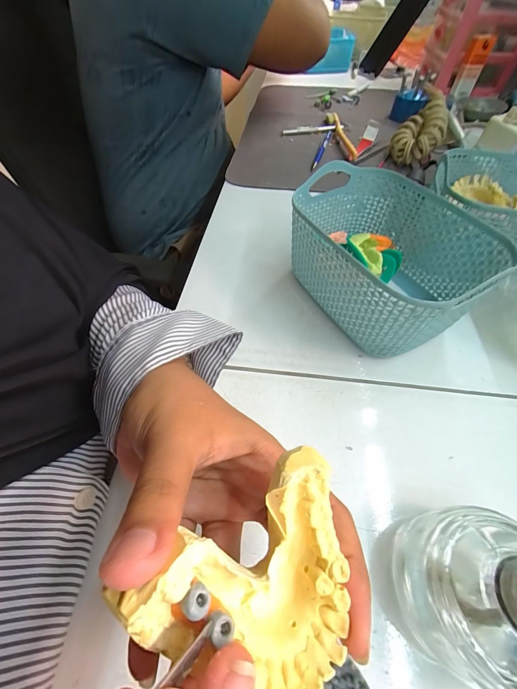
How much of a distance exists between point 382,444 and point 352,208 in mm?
236

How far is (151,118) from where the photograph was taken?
495mm

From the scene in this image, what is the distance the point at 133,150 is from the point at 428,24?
27.73 inches

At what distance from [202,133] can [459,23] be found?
20.42 inches

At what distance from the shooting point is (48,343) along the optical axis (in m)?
0.165

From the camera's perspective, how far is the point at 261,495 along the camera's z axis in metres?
0.133

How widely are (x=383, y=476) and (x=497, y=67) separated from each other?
2.845 ft

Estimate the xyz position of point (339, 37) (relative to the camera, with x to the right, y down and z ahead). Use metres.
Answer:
(0.189, -0.718, 0.671)

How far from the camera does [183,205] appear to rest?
60.7 centimetres

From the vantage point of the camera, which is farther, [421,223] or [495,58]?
[495,58]

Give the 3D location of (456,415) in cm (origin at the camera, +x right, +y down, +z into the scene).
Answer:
(15.5, 5.5, 22.5)

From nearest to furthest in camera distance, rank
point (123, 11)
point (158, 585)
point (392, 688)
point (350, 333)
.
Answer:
point (158, 585) → point (392, 688) → point (350, 333) → point (123, 11)

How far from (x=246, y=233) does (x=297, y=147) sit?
10.81 inches

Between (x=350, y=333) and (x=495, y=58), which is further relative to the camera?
(x=495, y=58)

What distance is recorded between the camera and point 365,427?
0.714 feet

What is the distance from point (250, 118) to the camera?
0.580 meters

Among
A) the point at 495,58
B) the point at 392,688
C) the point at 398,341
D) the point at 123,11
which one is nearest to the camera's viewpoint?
the point at 392,688

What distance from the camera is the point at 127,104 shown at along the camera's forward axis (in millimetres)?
495

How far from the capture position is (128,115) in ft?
1.674

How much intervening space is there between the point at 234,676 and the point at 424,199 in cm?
32.0

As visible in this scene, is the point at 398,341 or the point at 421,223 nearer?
the point at 398,341

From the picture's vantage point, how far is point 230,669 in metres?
0.068

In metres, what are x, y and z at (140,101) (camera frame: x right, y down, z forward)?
(-0.197, -0.406, 0.479)
